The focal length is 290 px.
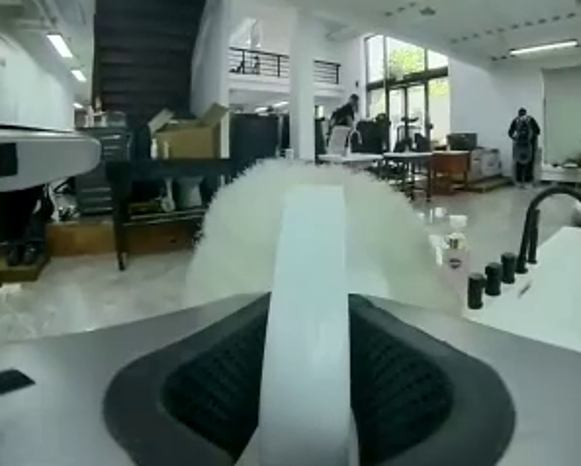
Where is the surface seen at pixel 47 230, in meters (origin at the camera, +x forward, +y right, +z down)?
(2.382, -2.210, 0.093)

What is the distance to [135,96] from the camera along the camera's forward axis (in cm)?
391.0

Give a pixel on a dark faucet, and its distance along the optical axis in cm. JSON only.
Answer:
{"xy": [531, 235], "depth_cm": 82.5}

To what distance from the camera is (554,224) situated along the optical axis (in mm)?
2787

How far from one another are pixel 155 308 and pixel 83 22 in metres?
4.028

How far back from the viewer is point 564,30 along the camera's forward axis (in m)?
2.729

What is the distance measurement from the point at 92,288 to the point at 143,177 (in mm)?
898

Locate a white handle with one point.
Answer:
[308, 327]

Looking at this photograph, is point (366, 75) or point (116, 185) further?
point (366, 75)

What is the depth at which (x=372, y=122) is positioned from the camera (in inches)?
168.12

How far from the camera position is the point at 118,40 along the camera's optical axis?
2.959m

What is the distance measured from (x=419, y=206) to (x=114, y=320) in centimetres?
390.6

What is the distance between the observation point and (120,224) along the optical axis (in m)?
2.301

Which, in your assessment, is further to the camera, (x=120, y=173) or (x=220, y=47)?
(x=220, y=47)

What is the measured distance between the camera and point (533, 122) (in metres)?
4.472

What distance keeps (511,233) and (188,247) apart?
3.272 m

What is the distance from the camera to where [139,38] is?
119.51 inches

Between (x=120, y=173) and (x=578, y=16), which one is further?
(x=578, y=16)

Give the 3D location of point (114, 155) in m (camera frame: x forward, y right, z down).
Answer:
(2.620, -1.727, -0.670)
